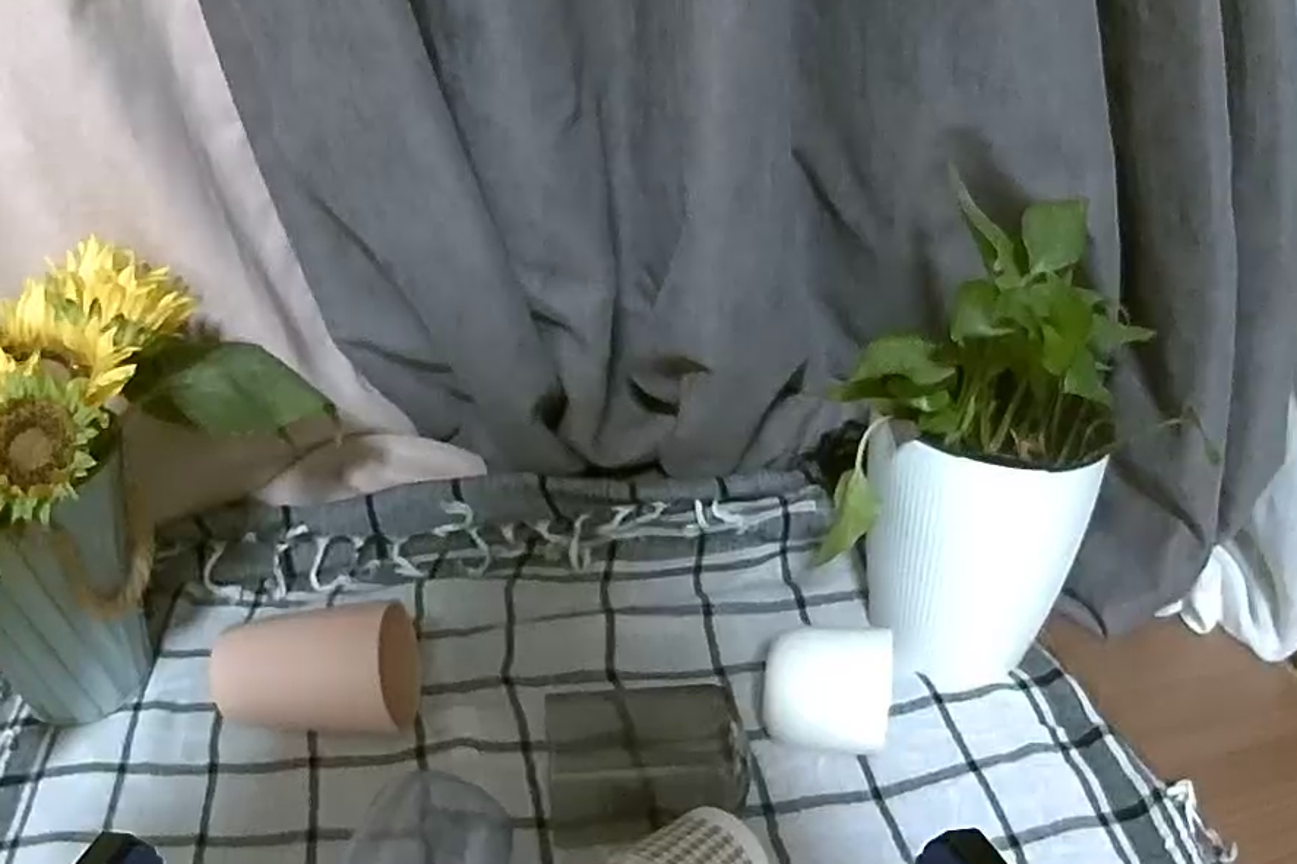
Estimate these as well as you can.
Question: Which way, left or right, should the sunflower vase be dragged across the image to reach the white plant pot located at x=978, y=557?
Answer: Right

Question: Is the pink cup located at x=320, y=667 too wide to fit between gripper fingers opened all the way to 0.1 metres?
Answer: No

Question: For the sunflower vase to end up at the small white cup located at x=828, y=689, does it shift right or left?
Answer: Right

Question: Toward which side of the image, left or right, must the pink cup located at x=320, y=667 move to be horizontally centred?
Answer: Right

